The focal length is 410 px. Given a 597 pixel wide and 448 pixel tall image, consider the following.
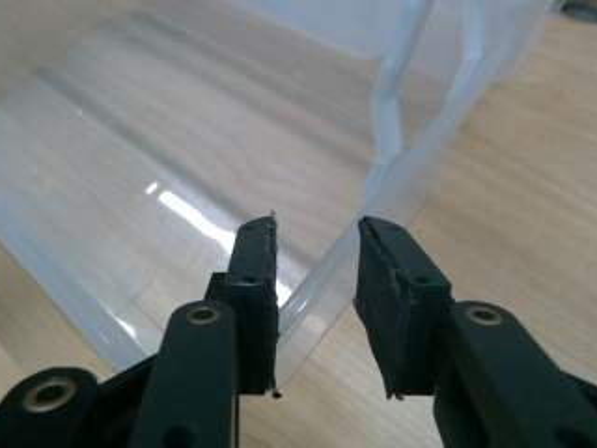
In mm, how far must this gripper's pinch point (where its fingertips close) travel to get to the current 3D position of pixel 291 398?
109

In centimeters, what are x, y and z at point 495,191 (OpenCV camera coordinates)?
(11.3, -1.9, 23.8)

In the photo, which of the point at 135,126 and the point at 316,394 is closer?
the point at 316,394

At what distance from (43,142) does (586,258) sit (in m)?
0.35

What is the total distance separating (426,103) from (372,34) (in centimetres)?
7.7

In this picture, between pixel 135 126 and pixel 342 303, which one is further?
pixel 135 126

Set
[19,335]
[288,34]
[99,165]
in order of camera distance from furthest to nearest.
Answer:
[288,34] > [99,165] > [19,335]

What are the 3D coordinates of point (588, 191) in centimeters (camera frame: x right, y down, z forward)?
(16.3, -1.8, 23.3)

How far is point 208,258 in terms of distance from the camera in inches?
9.01

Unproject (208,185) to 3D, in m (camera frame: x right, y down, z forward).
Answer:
(-0.057, -0.024, 0.252)

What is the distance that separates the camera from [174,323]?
0.07m

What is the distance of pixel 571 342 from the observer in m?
0.20

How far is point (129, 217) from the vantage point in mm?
246

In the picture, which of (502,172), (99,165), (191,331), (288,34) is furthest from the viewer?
(288,34)

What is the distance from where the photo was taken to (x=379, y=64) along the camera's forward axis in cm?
29.3

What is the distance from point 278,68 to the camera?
0.30 m

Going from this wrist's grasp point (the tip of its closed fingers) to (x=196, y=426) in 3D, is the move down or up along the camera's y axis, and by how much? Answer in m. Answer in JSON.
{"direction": "down", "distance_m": 0.018}

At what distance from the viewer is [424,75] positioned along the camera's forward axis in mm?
286

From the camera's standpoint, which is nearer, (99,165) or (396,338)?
(396,338)

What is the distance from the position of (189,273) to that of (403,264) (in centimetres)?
16.7

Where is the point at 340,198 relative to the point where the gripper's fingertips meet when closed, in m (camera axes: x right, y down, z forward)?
(0.020, -0.021, 0.129)

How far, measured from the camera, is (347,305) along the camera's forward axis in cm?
21.2

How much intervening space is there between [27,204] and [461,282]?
0.881 feet

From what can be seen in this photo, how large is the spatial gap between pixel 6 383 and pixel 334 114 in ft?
0.80

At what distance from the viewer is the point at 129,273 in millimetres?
228

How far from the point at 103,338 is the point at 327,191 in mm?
149

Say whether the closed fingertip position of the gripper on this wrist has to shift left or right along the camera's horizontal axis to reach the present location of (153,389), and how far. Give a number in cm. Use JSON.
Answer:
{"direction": "left", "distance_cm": 2.4}
